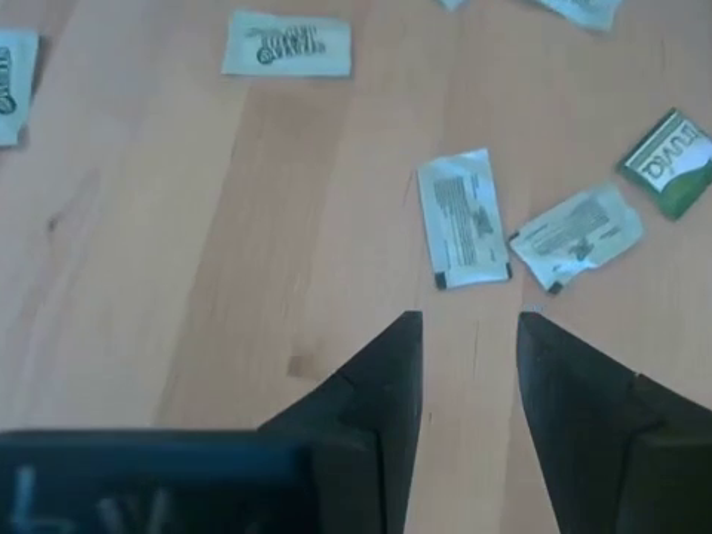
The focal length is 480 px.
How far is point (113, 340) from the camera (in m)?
0.20
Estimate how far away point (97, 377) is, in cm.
19.0
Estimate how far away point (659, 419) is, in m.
0.06
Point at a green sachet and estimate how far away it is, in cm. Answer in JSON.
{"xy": [678, 160], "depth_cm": 24.0}
